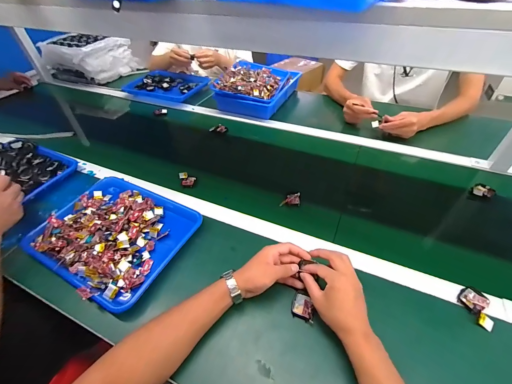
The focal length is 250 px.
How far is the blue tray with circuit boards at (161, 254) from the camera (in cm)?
57.5
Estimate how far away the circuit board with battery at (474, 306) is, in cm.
43.8
